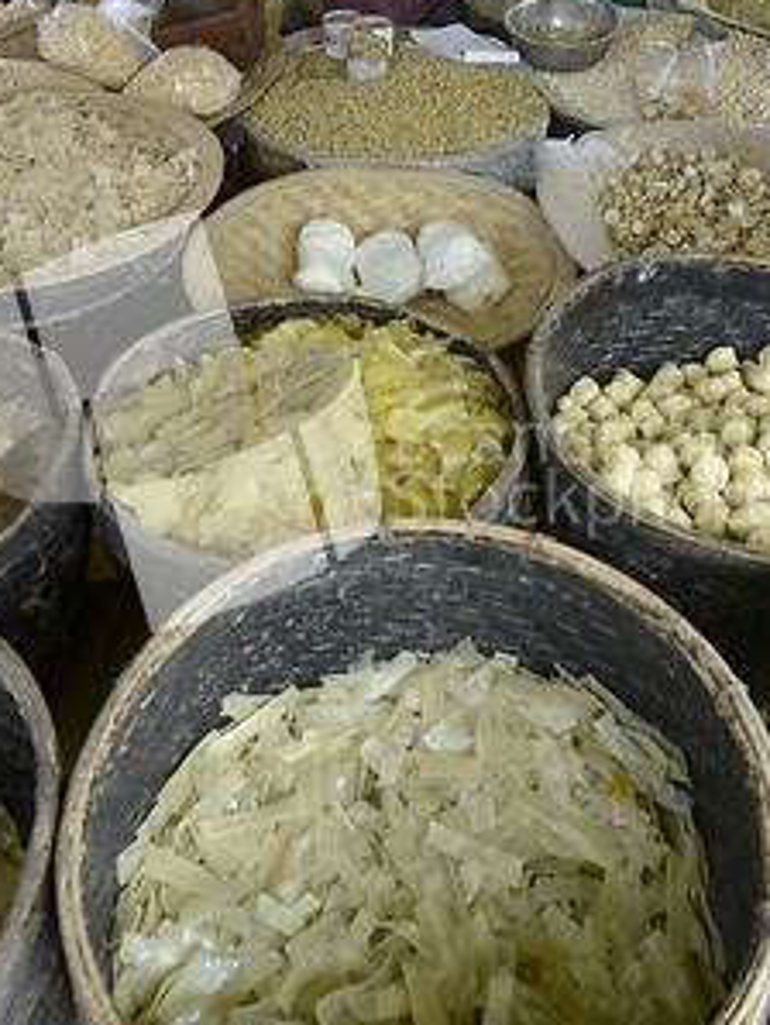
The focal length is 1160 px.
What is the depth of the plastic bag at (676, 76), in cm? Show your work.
Edge pixels: (690, 33), (690, 119)
Actual span ≈ 19.0 cm
Apparent span = 119 - 33 = 86 px
Depth = focal length × actual span / apparent span = 1160 × 19.0 / 86 = 256.3 cm
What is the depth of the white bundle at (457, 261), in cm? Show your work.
Edge pixels: (422, 277), (509, 278)
Actual span ≈ 16.2 cm
Apparent span = √((509 - 422)² + (278 - 277)²) = 87 px
Depth = focal length × actual span / apparent span = 1160 × 16.2 / 87 = 216.0 cm
